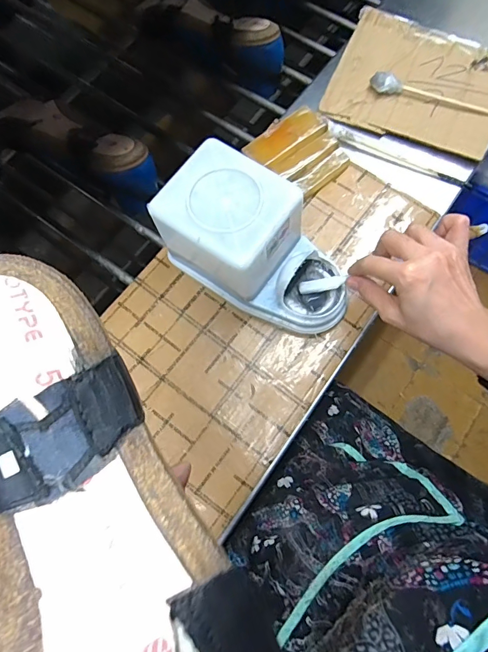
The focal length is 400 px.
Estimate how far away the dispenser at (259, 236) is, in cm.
39.2
